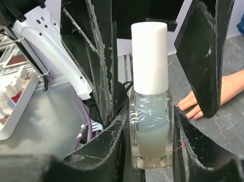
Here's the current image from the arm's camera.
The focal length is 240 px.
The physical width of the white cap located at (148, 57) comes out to 1.5 centimetres.
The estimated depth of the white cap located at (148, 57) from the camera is 10.3 centimetres.
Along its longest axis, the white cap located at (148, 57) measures 3.2 centimetres.
